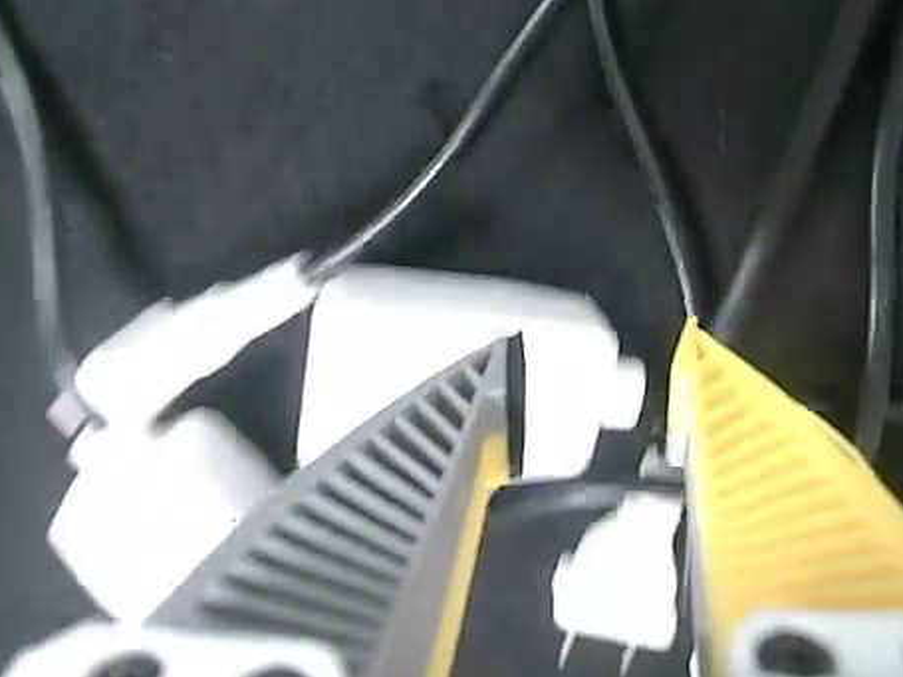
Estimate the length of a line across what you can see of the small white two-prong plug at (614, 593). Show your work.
True size ~ 2.7 cm
Endpoints: (612, 642), (619, 505)
Apparent size = sqrt((619 - 612)**2 + (642 - 505)**2) = 137 px
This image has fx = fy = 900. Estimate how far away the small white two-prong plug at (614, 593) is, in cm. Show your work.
Depth = focal length * true size / apparent size = 900 * 2.7 / 137 = 17.7 cm
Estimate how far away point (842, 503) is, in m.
0.096
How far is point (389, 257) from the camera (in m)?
0.159
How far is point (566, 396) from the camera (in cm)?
15.0
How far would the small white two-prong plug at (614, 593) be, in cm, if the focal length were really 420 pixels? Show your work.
Depth = focal length * true size / apparent size = 420 * 2.7 / 137 = 8.3 cm
